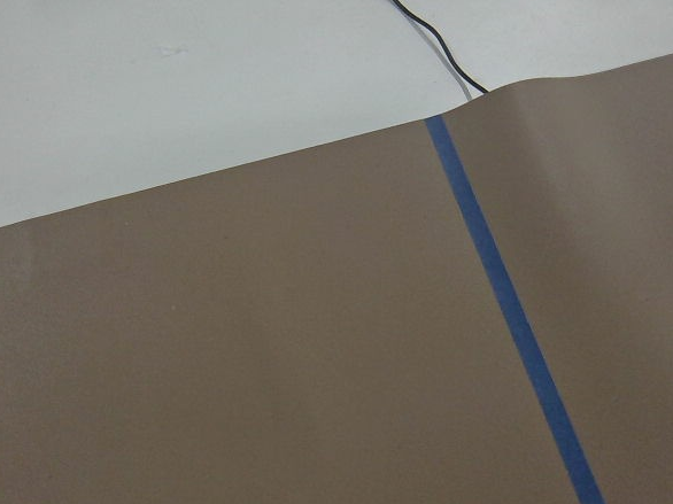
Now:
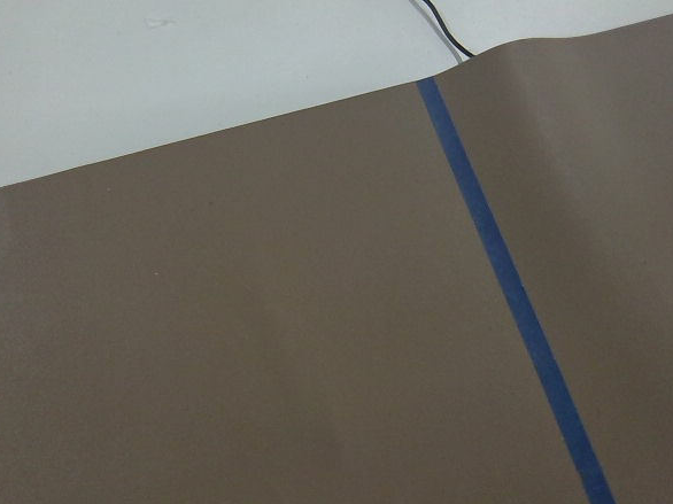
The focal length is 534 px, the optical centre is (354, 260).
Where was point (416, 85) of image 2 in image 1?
[424, 123]
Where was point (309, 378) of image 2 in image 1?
[320, 412]
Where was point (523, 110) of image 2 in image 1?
[529, 149]
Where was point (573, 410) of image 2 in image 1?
[577, 447]
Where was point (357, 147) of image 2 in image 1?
[368, 184]
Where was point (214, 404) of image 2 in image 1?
[227, 437]
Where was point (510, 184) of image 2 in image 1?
[516, 222]
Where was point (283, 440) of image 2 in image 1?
[294, 473]
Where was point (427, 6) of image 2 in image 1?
[435, 37]
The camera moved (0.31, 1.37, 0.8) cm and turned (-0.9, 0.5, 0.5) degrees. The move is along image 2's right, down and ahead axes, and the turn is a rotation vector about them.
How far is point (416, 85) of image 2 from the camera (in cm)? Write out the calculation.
Same point in image 1: (424, 123)
Lens distortion: small
With the camera's turn undone = (424, 123) rotated by (0.9, -0.5, -0.5) degrees = (418, 114)
Disparity in y = 114 − 85 = 29 px
Pixels from centre = 114 − 260 = -146 px
Depth = (focal length × move down − pixels from centre × move ahead) / disparity = (534 × 1.37 − (-146) × 0.8) / 29 = (731.58 − (-116.8)) / 29 = 848.38 / 29 = 29.3 cm
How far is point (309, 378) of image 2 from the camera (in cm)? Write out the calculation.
Same point in image 1: (320, 412)
Lens distortion: small
With the camera's turn undone = (320, 412) rotated by (0.9, -0.5, -0.5) degrees = (317, 403)
Disparity in y = 403 − 378 = 25 px
Pixels from centre = 403 − 260 = 143 px
Depth = (focal length × move down − pixels from centre × move ahead) / disparity = (534 × 1.37 − 143 × 0.8) / 25 = (731.58 − 114.4) / 25 = 617.18 / 25 = 24.7 cm
